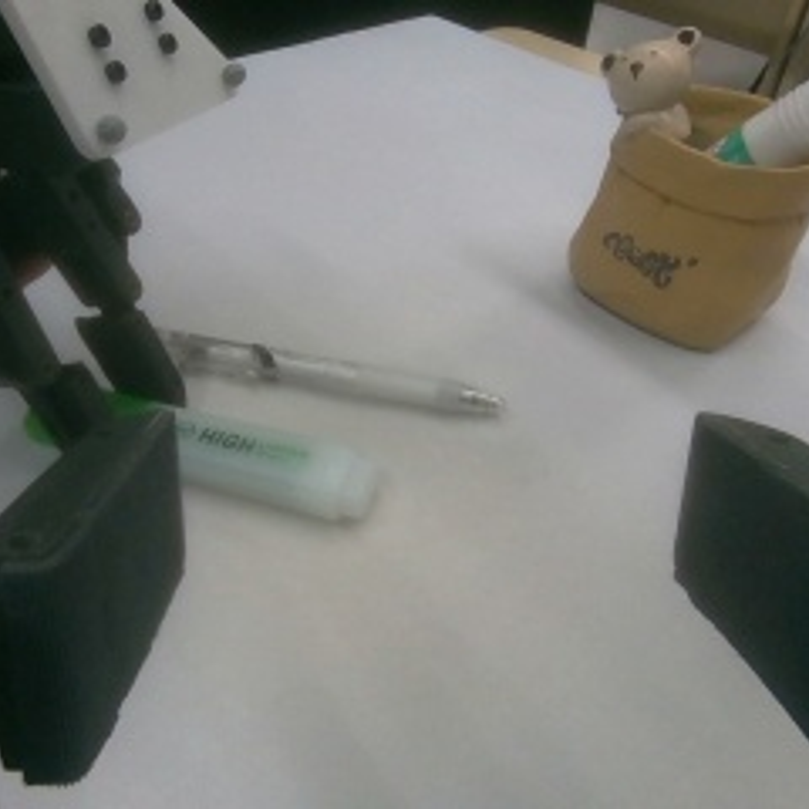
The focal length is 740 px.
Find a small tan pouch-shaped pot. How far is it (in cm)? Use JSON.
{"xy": [692, 227], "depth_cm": 25.9}
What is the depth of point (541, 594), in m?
0.207
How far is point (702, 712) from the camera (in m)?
0.183
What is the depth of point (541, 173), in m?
0.405
